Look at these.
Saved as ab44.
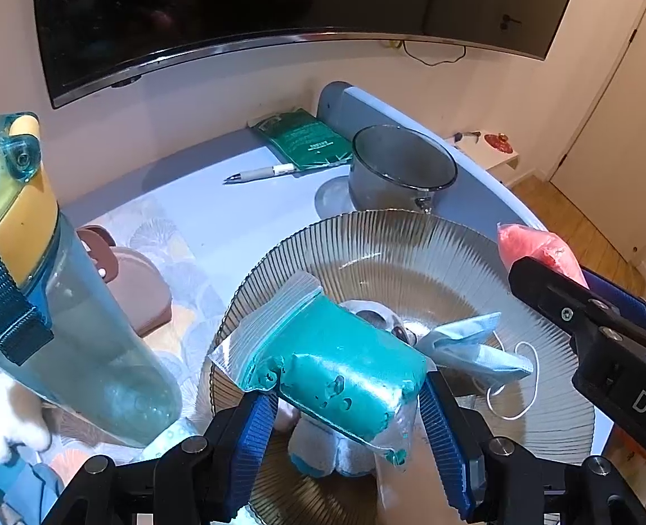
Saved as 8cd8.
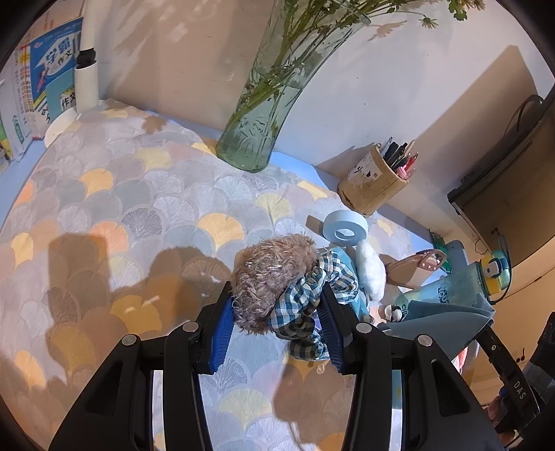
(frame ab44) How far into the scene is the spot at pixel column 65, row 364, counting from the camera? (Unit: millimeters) Looks like 100 millimetres.
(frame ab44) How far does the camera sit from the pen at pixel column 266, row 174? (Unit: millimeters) 377 millimetres or so.
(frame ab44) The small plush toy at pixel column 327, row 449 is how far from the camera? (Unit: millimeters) I'd say 162 millimetres.
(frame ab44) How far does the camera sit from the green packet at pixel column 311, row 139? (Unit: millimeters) The green packet at pixel column 311, row 139 sits about 416 millimetres away.
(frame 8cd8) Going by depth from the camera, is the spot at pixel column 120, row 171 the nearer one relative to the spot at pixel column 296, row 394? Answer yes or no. No.
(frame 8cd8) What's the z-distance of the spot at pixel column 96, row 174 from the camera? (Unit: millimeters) 202 millimetres from the camera.
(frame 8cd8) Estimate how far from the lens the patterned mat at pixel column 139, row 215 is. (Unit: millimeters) 211 millimetres from the camera.
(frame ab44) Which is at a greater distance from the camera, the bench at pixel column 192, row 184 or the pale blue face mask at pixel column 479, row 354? The bench is farther.
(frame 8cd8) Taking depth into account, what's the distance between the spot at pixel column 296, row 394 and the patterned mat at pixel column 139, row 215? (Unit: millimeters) It comes to 271 millimetres.
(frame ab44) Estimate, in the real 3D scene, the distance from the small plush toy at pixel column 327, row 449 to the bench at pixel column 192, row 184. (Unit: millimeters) Straight line: 305 millimetres.
